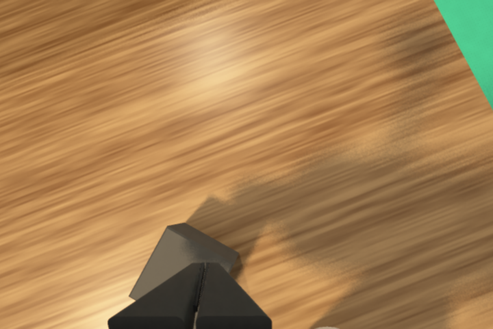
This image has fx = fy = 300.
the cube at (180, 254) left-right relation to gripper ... left
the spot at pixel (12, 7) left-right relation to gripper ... left
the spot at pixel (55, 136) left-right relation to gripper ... left
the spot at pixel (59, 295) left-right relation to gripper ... left
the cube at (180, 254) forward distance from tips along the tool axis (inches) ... 1
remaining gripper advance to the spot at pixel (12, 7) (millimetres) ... 178
